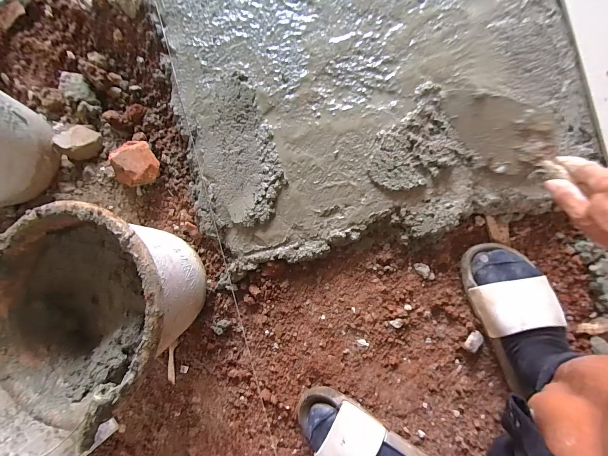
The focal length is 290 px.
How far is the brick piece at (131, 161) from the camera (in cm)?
52.7
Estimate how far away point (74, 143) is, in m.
0.51
